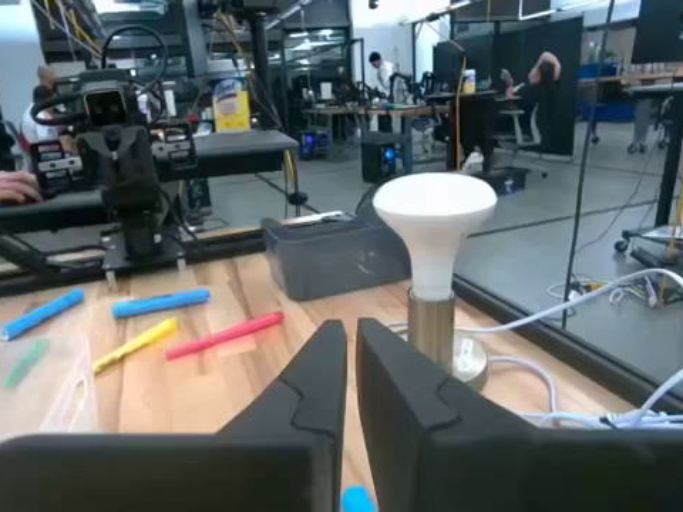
1. For this photo, is the spot at (665, 208) or the spot at (115, 326) closer to the camera?
spot at (115, 326)
2. Which sits in front relative to the camera, the spot at (66, 340) or the spot at (639, 352)?
spot at (66, 340)
3. depth check: the spot at (557, 91) vs the spot at (612, 132), which is farther
spot at (612, 132)
4. What distance is there between the spot at (81, 283) and the spot at (612, 132), in m? Round it. Digits only.
6.8
5. Compute the norm of the vector from the spot at (66, 340) to the spot at (639, 352). Answer in m. Round it. Digits only.
2.2
6. I want to know how far the spot at (557, 91) is from the spot at (115, 326). Answer in m. Round it. Digits only.
5.1
7. What depth does the camera see the spot at (81, 283) at, in m? Round it. Digits only.
0.7
